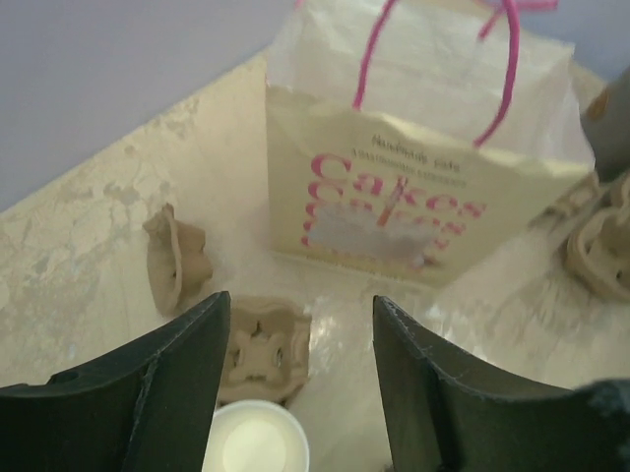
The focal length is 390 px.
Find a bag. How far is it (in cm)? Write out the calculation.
Location: (386, 184)
Edge pixels: (268, 144), (587, 144)
Apparent size = 587 - 268 = 319 px
Real size ≈ 20.9 cm
Distance = focal length × real size / apparent size = 390 × 20.9 / 319 = 25.6 cm
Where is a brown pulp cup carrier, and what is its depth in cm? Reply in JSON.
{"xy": [598, 246], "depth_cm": 49.7}
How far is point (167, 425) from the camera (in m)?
0.09
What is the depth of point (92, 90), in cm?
45.4
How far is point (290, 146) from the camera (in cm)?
27.3
